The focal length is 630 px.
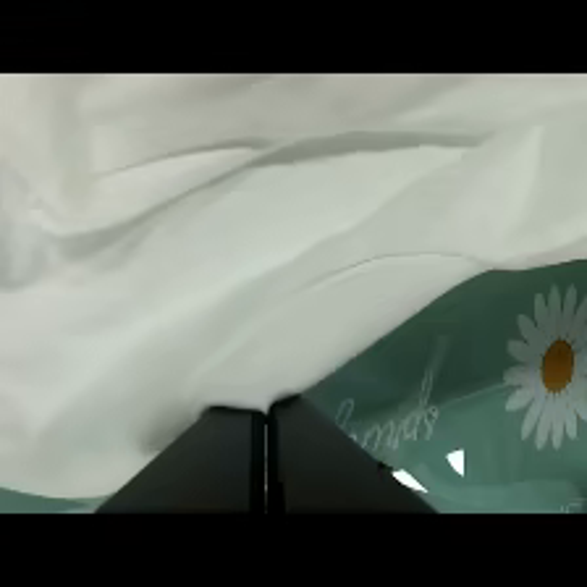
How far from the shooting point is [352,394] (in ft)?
1.217

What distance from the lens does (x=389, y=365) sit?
0.384 m

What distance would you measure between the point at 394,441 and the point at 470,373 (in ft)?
0.246

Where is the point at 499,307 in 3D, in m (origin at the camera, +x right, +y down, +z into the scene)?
(0.154, 0.003, 0.430)

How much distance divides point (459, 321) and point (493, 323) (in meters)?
0.033

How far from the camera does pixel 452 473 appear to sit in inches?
16.47

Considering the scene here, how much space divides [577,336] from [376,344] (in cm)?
19.6

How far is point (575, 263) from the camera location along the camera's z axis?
0.468 meters

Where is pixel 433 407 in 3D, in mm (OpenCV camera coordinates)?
(103, 67, 406)

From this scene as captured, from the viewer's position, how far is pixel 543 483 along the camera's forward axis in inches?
18.48

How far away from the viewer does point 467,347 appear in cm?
41.7

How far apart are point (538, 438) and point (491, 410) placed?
5.9 cm

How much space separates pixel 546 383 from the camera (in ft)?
1.516

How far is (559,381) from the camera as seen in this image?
47.0cm

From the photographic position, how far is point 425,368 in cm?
39.9

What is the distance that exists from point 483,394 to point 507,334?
0.149ft

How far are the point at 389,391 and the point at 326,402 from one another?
48 mm

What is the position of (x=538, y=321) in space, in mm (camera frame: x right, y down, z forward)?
(191, 13, 452)
